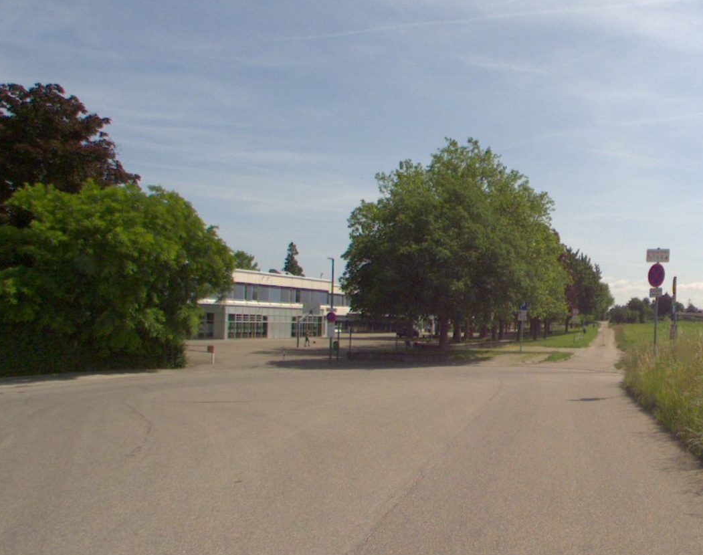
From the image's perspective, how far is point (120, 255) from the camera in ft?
108

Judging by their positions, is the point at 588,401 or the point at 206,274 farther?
the point at 206,274

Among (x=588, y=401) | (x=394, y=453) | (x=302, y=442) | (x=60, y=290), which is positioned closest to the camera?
(x=394, y=453)

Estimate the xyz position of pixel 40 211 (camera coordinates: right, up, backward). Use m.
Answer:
(-12.24, 2.55, -33.20)

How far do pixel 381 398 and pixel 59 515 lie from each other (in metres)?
10.7

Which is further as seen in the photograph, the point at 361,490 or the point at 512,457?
the point at 512,457

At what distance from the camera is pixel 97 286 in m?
34.1

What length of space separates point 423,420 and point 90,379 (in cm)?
2411

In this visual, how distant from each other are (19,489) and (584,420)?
7.73 m

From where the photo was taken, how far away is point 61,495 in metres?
7.72

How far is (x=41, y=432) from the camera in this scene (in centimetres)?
1352

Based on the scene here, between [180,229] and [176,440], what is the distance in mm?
26701

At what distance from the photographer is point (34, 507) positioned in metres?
7.24

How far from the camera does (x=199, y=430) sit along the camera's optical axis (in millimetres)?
12504

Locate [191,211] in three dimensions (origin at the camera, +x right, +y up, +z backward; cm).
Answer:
(-779, 335, -3977)

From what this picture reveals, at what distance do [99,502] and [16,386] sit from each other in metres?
25.4

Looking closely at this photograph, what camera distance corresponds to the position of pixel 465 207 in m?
40.7

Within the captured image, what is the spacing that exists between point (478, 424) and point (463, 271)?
2531 cm

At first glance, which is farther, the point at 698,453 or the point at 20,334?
the point at 20,334

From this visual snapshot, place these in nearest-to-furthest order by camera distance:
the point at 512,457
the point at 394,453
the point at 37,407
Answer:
the point at 512,457 < the point at 394,453 < the point at 37,407

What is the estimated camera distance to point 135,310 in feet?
120

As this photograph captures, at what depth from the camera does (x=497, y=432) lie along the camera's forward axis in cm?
993

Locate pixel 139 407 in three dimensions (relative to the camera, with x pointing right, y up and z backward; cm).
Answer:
(-479, -320, -1792)
